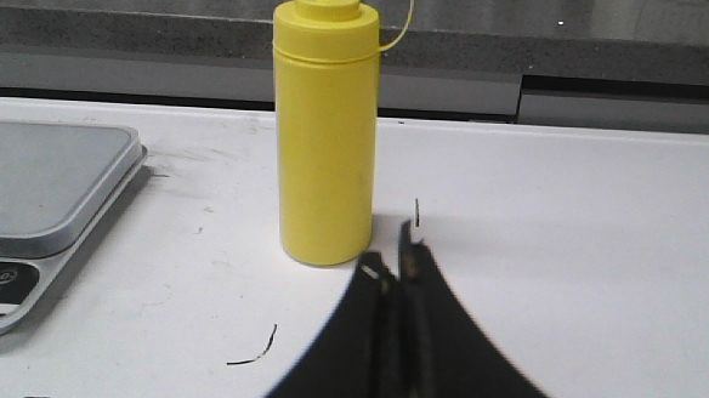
- the scale near column 63, row 172 depth along approach from the fingertips (millimeters): 278
- gripper approach distance the bottle (millimeters): 221
- the bottle horizontal side vs hand: left
- the scale near column 63, row 172 side relative to gripper (left/right): left
